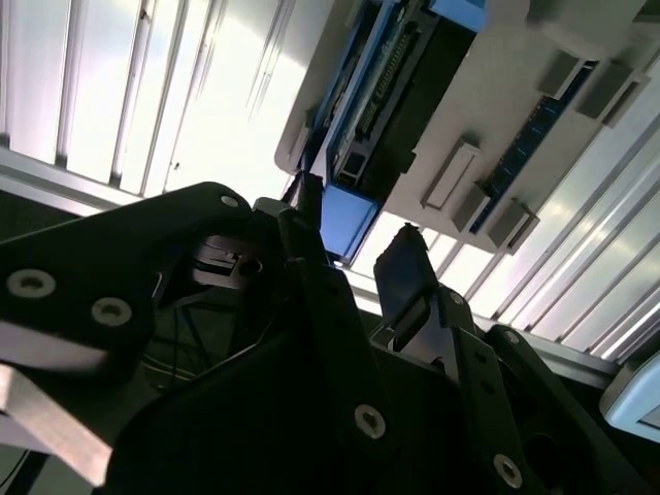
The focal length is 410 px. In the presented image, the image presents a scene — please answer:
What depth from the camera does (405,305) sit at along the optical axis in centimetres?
12.8

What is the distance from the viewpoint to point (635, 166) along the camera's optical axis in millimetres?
321

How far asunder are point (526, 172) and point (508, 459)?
0.289m

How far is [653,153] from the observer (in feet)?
1.035

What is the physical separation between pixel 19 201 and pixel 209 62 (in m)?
0.194

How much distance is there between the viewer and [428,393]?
0.084 metres

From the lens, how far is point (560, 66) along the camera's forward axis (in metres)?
0.266

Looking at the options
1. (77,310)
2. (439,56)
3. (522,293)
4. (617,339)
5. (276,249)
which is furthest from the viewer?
(617,339)

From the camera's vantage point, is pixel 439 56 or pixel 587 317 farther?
pixel 587 317

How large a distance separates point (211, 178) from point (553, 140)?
260 mm

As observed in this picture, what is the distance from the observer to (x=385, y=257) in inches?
6.08

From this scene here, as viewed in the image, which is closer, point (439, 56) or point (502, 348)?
point (502, 348)

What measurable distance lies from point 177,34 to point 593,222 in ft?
1.167

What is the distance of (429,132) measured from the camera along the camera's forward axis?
0.294 metres

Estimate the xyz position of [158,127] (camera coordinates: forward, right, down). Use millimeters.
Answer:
(297, -124, -86)

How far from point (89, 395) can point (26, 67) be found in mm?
307

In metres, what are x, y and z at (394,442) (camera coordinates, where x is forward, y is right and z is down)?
(0.062, 0.010, 0.030)

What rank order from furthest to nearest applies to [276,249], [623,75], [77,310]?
[623,75], [276,249], [77,310]

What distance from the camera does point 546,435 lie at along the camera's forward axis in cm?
9.0

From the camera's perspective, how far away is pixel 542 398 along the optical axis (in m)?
0.097

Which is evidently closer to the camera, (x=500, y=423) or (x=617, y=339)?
(x=500, y=423)

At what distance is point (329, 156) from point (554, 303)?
324mm

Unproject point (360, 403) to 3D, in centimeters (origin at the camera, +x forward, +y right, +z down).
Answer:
(6.5, 0.5, 2.5)
